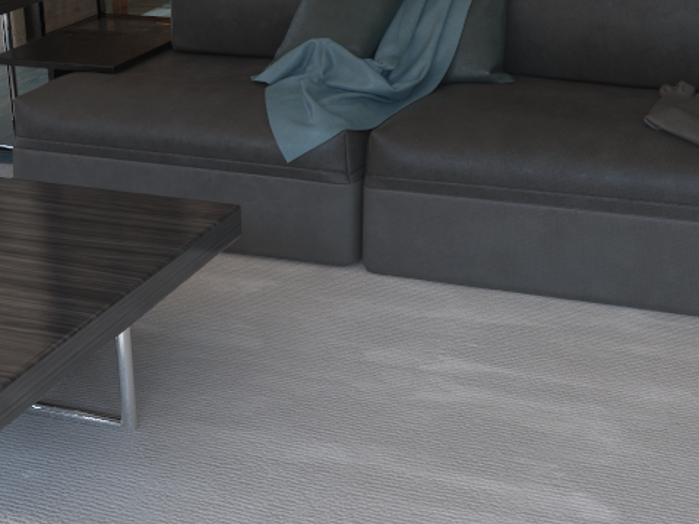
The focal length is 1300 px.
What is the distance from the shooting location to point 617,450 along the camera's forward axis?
2373 mm

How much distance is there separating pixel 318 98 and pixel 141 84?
50 centimetres

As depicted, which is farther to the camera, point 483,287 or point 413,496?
point 483,287

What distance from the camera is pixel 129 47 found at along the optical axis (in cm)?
376

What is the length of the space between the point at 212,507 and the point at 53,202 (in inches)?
33.4

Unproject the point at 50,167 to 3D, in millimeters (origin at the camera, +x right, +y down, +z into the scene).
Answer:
(-790, -249, 3382)

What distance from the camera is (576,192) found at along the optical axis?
2.90 metres

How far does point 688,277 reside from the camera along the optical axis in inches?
113

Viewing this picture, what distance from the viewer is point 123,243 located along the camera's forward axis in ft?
8.15

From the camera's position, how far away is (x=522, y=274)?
3005mm

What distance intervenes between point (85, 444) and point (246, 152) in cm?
102

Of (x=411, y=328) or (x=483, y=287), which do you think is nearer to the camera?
(x=411, y=328)

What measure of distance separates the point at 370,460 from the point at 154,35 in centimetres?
198

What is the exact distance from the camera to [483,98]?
315 centimetres

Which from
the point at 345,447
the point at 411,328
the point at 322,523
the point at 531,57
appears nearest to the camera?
the point at 322,523

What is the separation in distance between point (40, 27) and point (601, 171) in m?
3.37

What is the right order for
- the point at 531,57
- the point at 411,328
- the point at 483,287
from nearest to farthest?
the point at 411,328 → the point at 483,287 → the point at 531,57

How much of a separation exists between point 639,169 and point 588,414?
2.09 feet

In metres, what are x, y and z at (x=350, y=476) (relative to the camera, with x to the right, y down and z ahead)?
(0.00, 0.38, 2.29)

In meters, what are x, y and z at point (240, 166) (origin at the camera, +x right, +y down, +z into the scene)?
(-0.27, -0.24, 3.18)

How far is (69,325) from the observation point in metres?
2.14

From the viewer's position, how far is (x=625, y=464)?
7.64 feet

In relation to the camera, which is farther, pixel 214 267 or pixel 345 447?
pixel 214 267
